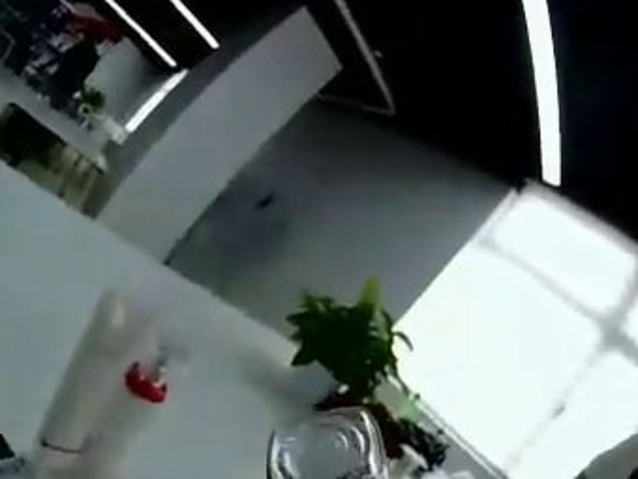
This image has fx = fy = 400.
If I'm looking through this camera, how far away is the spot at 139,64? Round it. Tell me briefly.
The spot at 139,64 sits about 5.5 m away.
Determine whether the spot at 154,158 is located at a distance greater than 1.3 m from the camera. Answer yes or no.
yes
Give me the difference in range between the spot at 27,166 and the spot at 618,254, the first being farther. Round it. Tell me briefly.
Close to 0.5 m.
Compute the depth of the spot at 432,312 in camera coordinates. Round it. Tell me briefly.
Close to 2.4 m.
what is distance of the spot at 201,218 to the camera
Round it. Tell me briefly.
About 3.8 m from the camera.
